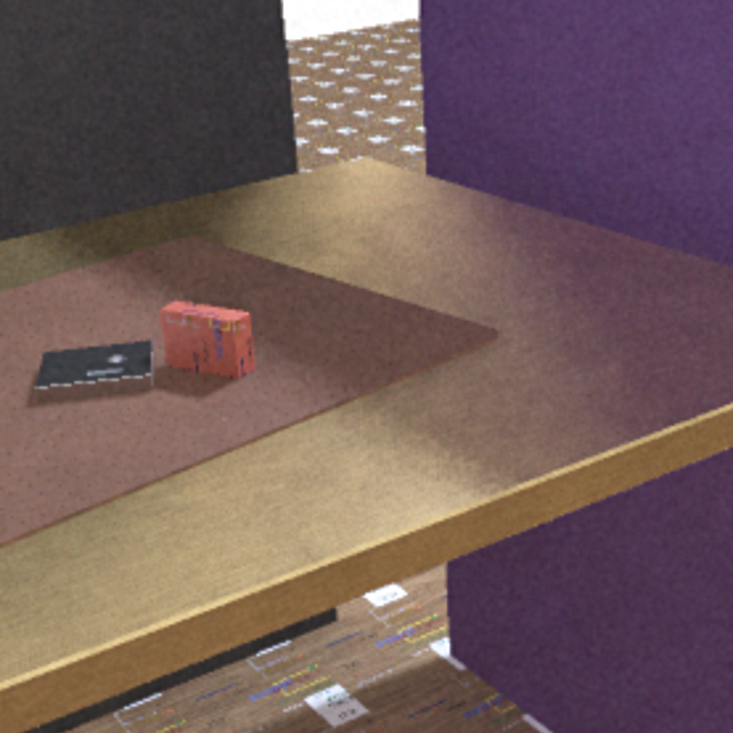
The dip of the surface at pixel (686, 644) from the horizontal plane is 90°.
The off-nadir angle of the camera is 68°.
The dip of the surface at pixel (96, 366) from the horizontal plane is 1°.
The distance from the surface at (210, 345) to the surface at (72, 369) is 8.7 centimeters.
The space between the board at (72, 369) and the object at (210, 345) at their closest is 0.8 centimeters.
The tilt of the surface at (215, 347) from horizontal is 90°.
